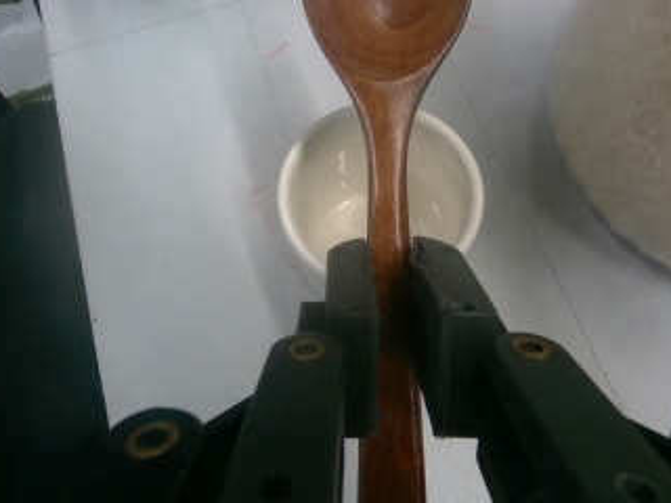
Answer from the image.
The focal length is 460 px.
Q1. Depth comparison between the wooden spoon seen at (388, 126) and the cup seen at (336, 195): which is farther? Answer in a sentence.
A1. Comparing the cup seen at (336, 195) and the wooden spoon seen at (388, 126), the more distant object is the cup.

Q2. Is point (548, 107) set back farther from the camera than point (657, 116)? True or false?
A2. True.

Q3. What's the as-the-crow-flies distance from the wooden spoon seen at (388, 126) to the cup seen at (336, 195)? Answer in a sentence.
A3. The estimated distance from the cup seen at (336, 195) to the wooden spoon seen at (388, 126) is 9.4cm.

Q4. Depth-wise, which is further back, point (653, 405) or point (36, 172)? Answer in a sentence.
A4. Of point (653, 405) and point (36, 172), the more remote from the camera is point (36, 172).

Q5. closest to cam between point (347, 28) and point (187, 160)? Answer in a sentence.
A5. In this photo, of point (347, 28) and point (187, 160), the one closer to the camera is point (347, 28).

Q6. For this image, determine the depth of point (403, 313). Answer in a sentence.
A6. The depth of point (403, 313) is 9.0cm.

